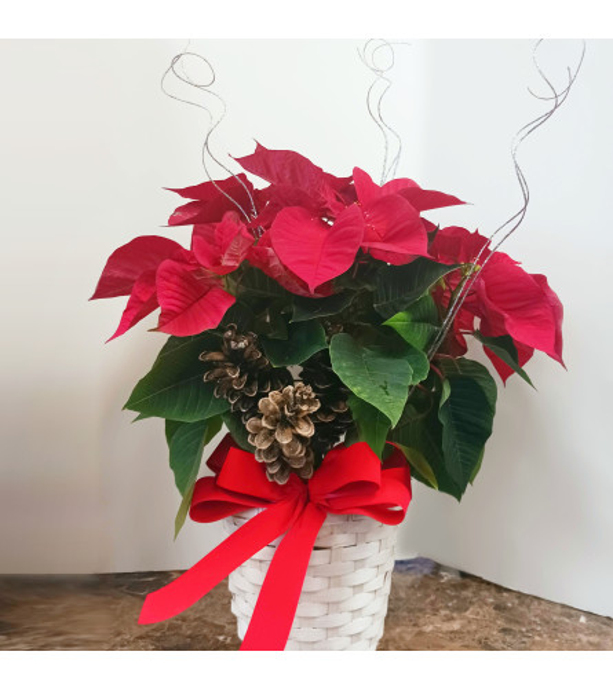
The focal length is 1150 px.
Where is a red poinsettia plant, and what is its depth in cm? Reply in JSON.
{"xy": [328, 322], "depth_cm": 103.2}
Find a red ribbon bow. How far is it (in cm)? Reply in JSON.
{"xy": [277, 519], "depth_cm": 99.8}
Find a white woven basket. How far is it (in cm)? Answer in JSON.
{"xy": [328, 584], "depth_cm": 101.3}
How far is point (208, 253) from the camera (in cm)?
99.1
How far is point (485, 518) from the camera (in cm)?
125.7
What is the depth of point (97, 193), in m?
1.268
